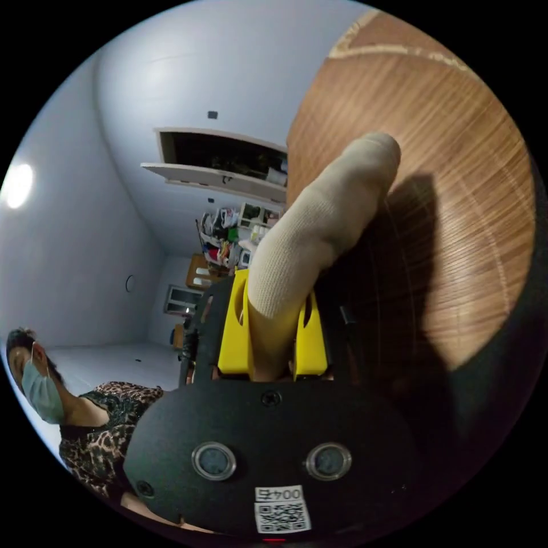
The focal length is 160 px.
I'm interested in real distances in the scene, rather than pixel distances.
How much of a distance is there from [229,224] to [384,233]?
10.337 feet

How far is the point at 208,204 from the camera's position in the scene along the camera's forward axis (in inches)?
120.96

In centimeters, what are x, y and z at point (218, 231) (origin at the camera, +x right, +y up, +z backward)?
(-121.0, 98.2, -314.6)

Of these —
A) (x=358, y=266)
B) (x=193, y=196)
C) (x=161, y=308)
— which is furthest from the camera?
(x=161, y=308)

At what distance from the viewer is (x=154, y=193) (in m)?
2.71

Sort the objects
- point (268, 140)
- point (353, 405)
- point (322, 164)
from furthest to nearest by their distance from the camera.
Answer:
point (268, 140), point (322, 164), point (353, 405)

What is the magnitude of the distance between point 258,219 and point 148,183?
260.5cm

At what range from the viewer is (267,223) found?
10.012 feet

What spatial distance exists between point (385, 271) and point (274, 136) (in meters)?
2.37

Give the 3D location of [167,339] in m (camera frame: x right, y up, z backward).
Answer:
(-3.986, -2.235, -4.833)

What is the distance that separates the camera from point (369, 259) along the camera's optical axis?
30.2 centimetres

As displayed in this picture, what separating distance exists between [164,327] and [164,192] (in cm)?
460.1

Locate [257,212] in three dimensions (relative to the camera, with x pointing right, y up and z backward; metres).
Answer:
(-0.364, 1.304, -3.013)

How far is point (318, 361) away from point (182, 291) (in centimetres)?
645.0

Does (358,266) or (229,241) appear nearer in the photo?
(358,266)

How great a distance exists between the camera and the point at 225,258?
3.35m

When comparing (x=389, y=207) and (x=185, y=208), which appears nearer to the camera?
(x=389, y=207)

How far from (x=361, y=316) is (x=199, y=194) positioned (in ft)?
11.65

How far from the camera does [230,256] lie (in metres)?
3.11

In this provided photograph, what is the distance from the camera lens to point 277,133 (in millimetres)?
1625

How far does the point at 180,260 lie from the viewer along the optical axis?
5.58 m

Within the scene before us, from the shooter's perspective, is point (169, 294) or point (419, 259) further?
point (169, 294)

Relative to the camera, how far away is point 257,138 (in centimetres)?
171.1
